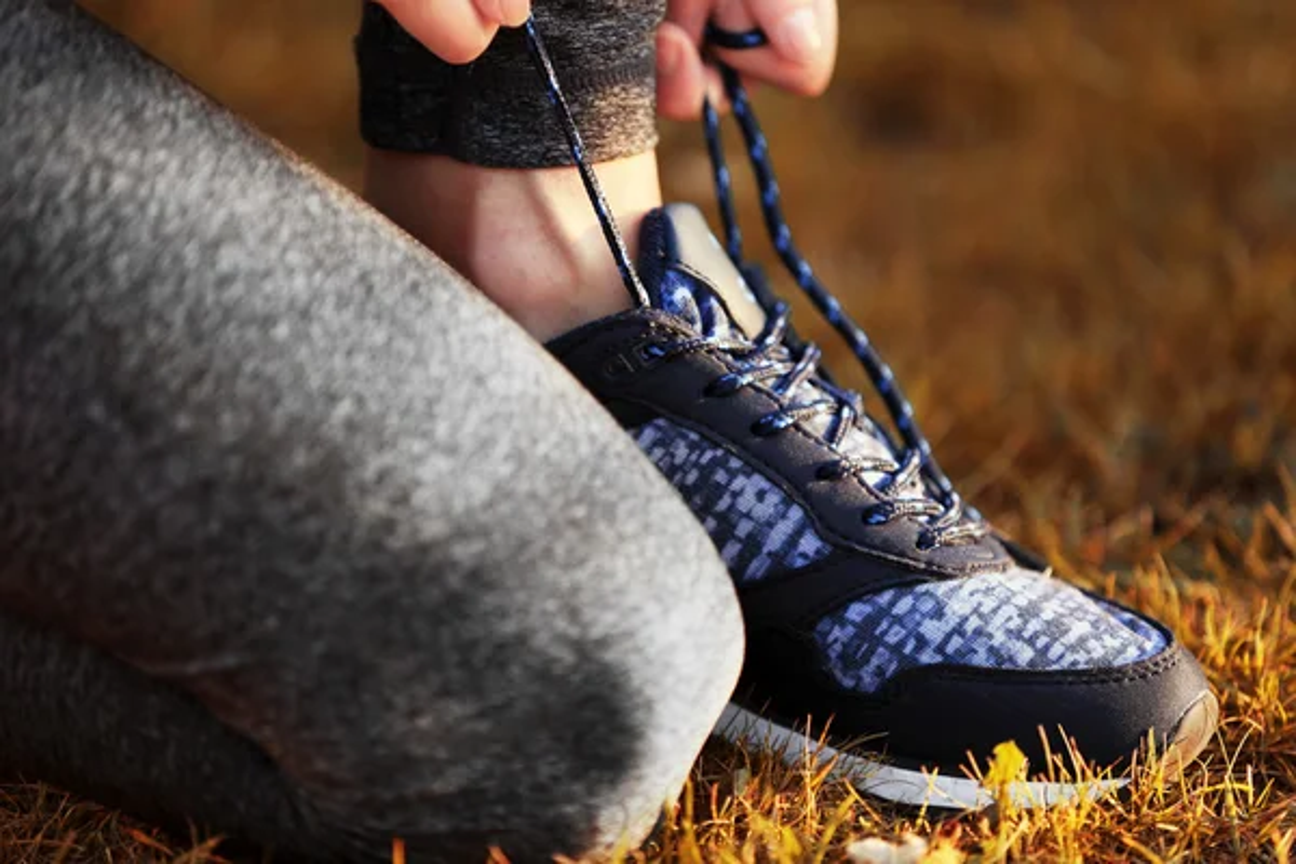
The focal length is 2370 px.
Prompt: Longest side of the shoe toe cap — how long? In centimeters, please. Answer in a sentence.
Response: I make the shoe toe cap about 11.0 cm.

Prompt: Along the viewing direction, how far away is the shoe toe cap? In centimeters, please. Tell me briefly.
Response: About 69.0 cm from the camera.

Prompt: How far is the shoelace near (776, 312) from the shoe toe cap near (1050, 713)? In centimeters, please. Tell me briefly.
Response: Around 16.2 cm.

